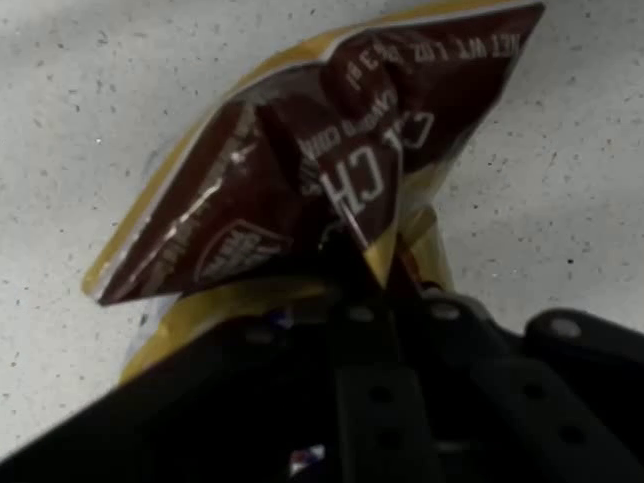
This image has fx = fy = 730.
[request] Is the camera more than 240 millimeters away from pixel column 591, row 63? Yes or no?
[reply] Yes.
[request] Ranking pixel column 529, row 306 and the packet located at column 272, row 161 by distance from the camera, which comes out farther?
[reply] pixel column 529, row 306
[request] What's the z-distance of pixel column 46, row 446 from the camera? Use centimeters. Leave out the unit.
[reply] 9.3
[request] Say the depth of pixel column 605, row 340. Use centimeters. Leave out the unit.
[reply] 12.3
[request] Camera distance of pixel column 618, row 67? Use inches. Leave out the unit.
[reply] 12.4
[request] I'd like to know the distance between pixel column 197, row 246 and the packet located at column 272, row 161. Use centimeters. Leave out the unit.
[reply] 2.2
